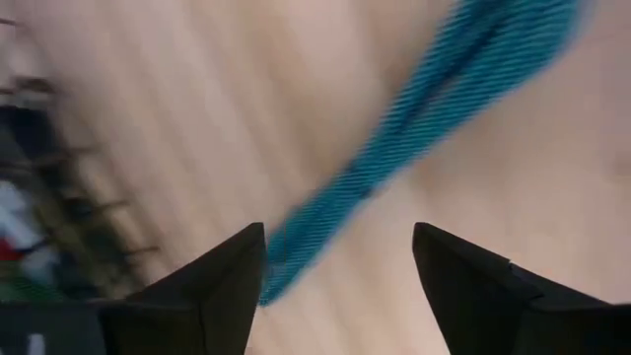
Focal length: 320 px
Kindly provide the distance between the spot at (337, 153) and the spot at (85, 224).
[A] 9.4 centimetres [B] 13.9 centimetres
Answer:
B
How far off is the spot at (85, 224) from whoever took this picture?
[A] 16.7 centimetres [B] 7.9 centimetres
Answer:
A
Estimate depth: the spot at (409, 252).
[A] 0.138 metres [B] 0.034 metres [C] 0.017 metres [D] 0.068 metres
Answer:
A
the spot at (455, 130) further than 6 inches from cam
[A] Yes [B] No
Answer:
B
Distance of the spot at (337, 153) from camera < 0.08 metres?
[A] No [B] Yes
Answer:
A
